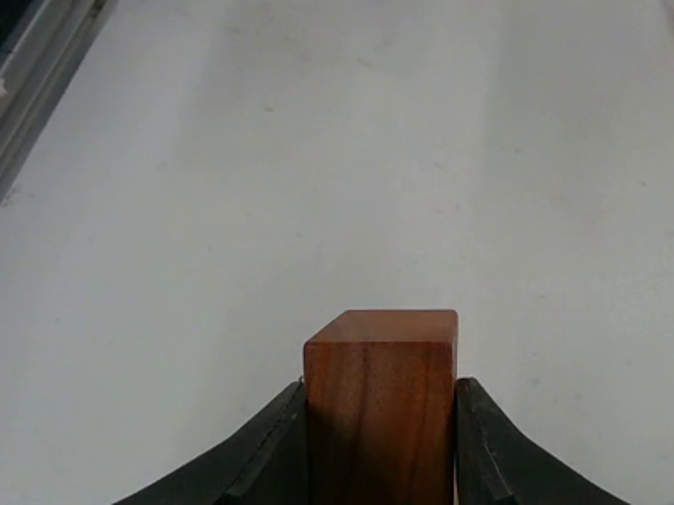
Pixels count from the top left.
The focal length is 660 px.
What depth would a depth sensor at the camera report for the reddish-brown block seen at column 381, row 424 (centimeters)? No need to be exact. About 13 cm.
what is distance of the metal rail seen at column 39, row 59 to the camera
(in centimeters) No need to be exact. About 41 cm.
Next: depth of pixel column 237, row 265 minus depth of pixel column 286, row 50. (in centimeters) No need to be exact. About -8 cm.
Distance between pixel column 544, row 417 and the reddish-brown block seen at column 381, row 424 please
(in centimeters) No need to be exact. About 17 cm.
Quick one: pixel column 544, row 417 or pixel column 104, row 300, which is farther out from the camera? Pixel column 104, row 300.
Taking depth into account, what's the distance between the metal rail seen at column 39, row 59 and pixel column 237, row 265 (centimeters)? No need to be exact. About 19 cm.
